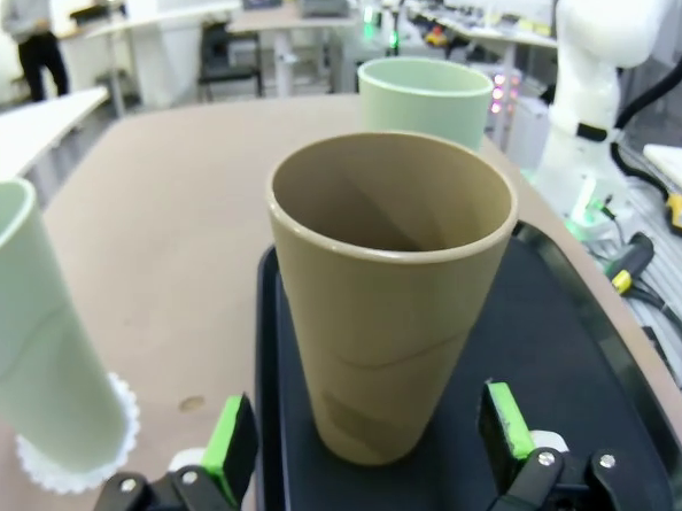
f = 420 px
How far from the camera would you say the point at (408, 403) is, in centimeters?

16.2cm

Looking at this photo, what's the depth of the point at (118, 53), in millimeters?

2962mm

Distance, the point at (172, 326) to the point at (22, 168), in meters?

0.527m

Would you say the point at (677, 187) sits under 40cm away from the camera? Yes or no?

No

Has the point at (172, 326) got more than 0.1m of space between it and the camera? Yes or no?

Yes

